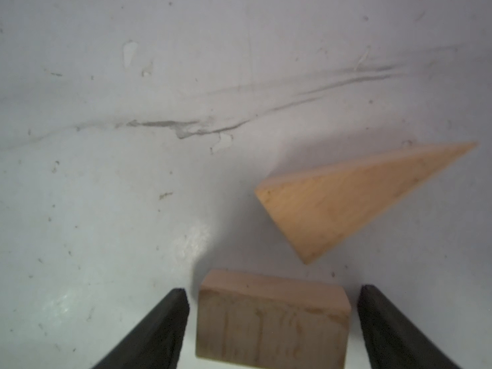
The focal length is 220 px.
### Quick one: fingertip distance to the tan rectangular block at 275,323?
0.9 cm

